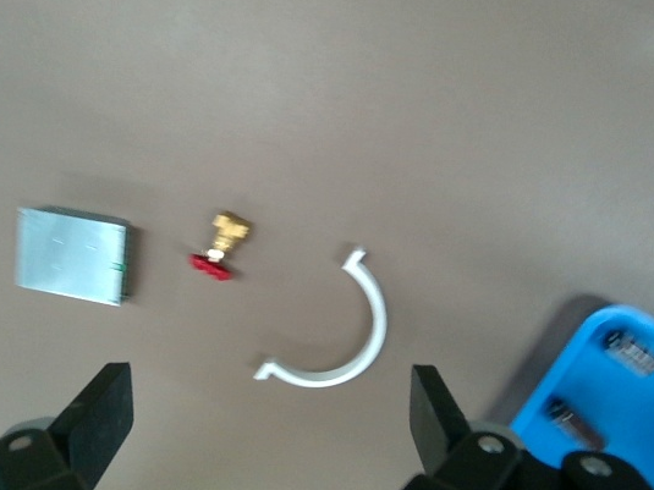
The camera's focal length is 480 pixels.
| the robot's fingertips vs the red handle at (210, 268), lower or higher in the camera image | lower |
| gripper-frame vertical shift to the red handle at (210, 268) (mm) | down 33 |
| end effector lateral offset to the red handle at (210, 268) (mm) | left 91 |
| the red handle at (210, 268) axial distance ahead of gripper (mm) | 365 |
